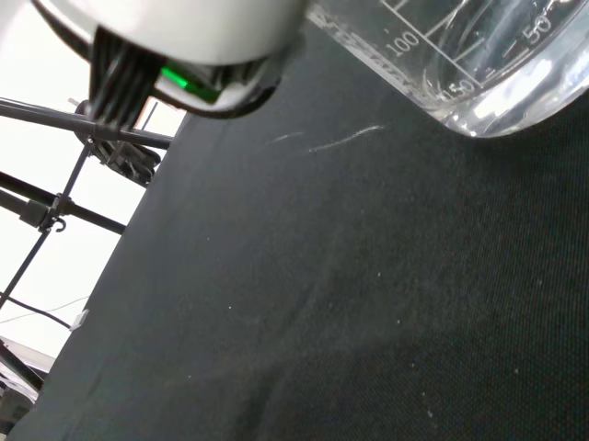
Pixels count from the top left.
Let me check the distance from the surface at (111, 401) to the surface at (239, 398). No need to be exact. Reply in plain English.
Answer:
Straight-line distance, the surface at (111, 401) to the surface at (239, 398): 15 centimetres.
Let me check the distance from the surface at (444, 65) to the surface at (107, 283). No need to be exact. Reply in plain English.
Answer:
Straight-line distance, the surface at (444, 65) to the surface at (107, 283): 46 centimetres.
Let me check the distance from the surface at (247, 279) to the surface at (154, 378). No need to be exact. Reply in plain English.
Answer:
Straight-line distance, the surface at (247, 279) to the surface at (154, 378): 8 centimetres.
The surface at (444, 65) or the surface at (247, 279), which one's closer? Use a full sentence.
Answer:
Comparing how far the surface at (247, 279) and the surface at (444, 65) are from the camera, the nearer is the surface at (444, 65).
What's the depth of the surface at (49, 55) in this frame? No need to be exact. Use a full sentence.
Answer:
The estimated depth of the surface at (49, 55) from the camera is 330 centimetres.
Which is nearer to us in this shot, the surface at (239, 398) or the surface at (154, 378)? Use a full sentence.
Answer:
Between the surface at (239, 398) and the surface at (154, 378), the one more in the foreground is the surface at (239, 398).
